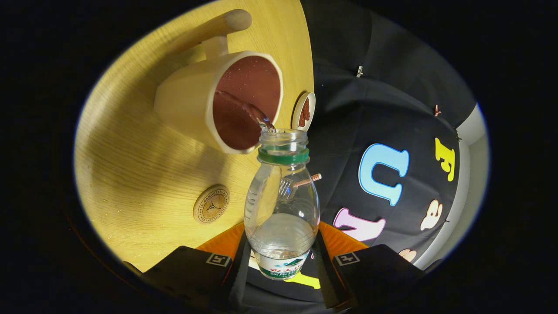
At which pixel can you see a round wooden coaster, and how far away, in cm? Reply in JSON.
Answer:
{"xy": [211, 204], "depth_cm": 24.9}

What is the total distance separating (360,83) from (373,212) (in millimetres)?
908

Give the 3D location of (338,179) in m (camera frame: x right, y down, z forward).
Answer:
(0.259, 0.090, 0.626)

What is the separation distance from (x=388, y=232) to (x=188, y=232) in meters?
0.83

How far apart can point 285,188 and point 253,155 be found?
0.897 ft

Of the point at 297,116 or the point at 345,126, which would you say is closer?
the point at 297,116

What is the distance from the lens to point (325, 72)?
76.7cm

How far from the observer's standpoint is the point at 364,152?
63.1 cm

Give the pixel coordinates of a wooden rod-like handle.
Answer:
(209, 29)

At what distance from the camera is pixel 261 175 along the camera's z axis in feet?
0.32

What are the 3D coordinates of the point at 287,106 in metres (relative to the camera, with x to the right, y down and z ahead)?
(0.018, -0.206, 0.423)

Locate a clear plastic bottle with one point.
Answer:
(281, 205)

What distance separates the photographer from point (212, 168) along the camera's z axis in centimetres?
23.3

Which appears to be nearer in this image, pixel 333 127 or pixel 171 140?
pixel 171 140

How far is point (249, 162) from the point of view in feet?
1.16

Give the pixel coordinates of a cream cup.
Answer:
[192, 98]

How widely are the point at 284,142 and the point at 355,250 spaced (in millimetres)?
102

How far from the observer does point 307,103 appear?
0.50 m

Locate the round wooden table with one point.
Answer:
(130, 148)

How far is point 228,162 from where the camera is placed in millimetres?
272

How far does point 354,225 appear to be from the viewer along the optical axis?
0.55 metres

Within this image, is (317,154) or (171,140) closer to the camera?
(171,140)
